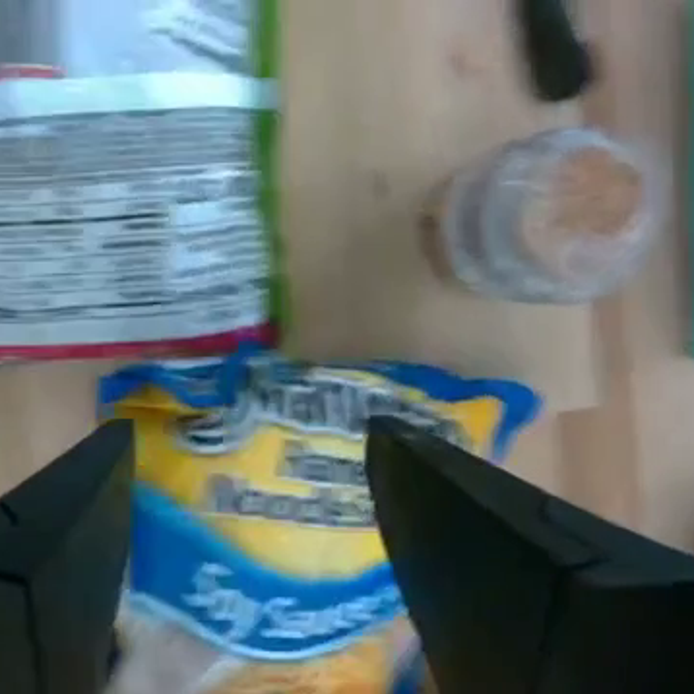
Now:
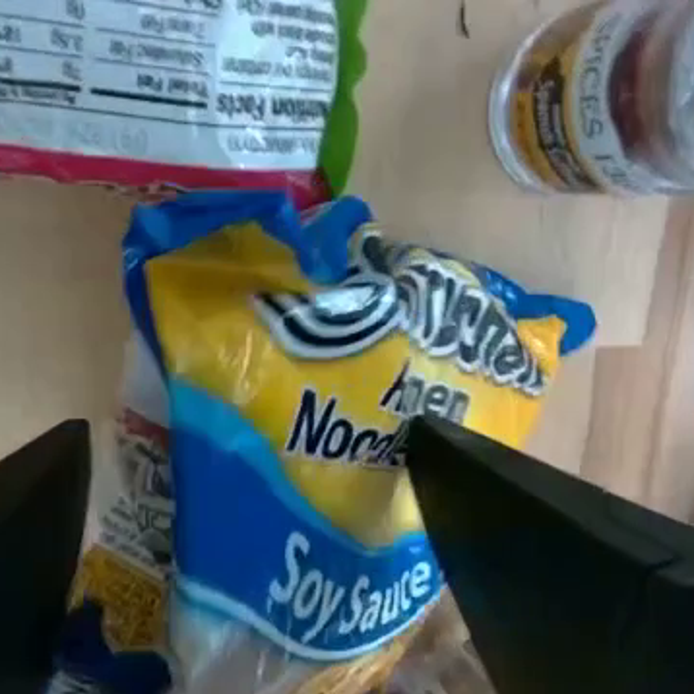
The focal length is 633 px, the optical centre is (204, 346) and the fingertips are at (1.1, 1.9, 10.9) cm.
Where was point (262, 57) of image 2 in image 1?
[201, 264]
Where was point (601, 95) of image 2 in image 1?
[460, 241]
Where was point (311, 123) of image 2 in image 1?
[249, 295]
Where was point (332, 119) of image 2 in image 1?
[273, 286]
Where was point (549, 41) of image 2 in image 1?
[431, 201]
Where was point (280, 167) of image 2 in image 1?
[231, 328]
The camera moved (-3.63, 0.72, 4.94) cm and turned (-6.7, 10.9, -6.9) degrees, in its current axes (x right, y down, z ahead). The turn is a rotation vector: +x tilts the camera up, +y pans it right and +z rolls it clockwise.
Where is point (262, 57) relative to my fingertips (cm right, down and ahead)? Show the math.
Match in image 1: (201, 264)
Lens distortion: small
With the camera's turn undone = (201, 264) rotated by (6.7, -10.9, 6.9) degrees = (93, 178)
Parallax in x = 93 − 262 = -169 px
Pixels from centre = 93 − 204 = -111 px
Depth = (focal length × move right − pixels from centre × move ahead) ÷ parallax = (633 × (-3.63) − (-111) × 4.94) ÷ (-169) = (-2297.79 − (-548.34)) ÷ (-169) = -1749.45 ÷ (-169) = 10.4 cm
Right of the camera = (x − centre x) × depth ÷ focal length = (262 − 204) × 10.4 ÷ 633 = 1.0 cm
Down from the camera = (y − centre y) × depth ÷ focal length = (57 − 346) × 10.4 ÷ 633 = -4.7 cm
From the fingertips = (right, down, depth) − fingertips = (1.0, -4.7, 10.4) − (1.1, 1.9, 10.9) = (-0.1, -6.6, -0.5) cm
If I closed now, would that point be between the fingertips? no
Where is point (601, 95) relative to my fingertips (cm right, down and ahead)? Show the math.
Match in image 1: (460, 241)
Lens distortion: small
With the camera's turn undone = (460, 241) rotated by (6.7, -10.9, 6.9) degrees = (347, 195)
Parallax in x = 347 − 601 = -254 px
Pixels from centre = 347 − 204 = 143 px
Depth = (focal length × move right − pixels from centre × move ahead) ÷ parallax = (633 × (-3.63) − 143 × 4.94) ÷ (-254) = (-2297.79 − 706.42) ÷ (-254) = -3004.21 ÷ (-254) = 11.8 cm
Right of the camera ≈ 7.5 cm
Down from the camera ≈ -4.8 cm
From the fingertips = (right, down, depth) − fingertips = (7.5, -4.8, 11.8) − (1.1, 1.9, 10.9) = (6.4, -6.7, 0.9) cm
If I closed now, would that point be between the fingertips? no
